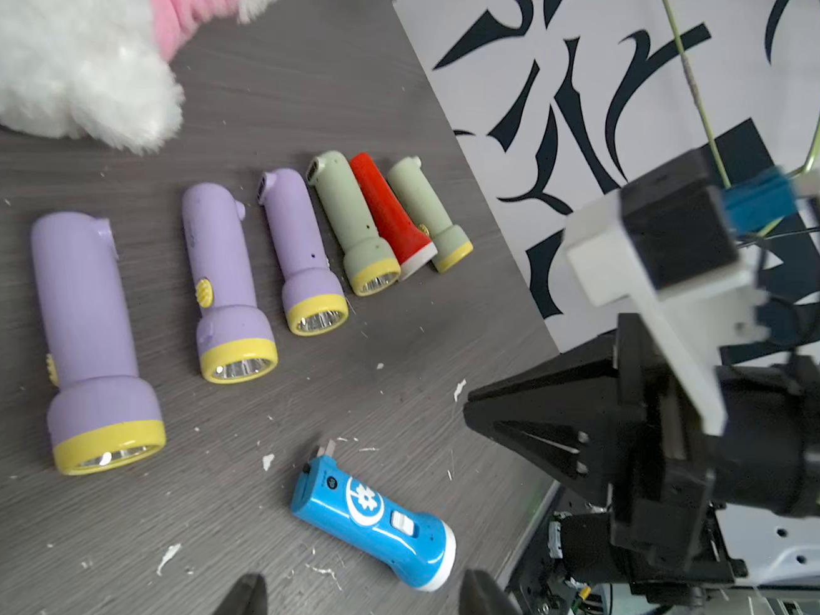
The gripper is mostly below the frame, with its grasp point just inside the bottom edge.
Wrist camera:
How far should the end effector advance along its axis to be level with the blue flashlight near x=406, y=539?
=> 13.4 centimeters
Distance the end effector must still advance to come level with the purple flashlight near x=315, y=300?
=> 21.4 centimeters
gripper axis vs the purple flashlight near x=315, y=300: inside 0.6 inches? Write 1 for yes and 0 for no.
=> 0
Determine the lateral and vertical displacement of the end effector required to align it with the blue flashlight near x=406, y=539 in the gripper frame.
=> 3.2 centimeters right, then 13.6 centimeters down
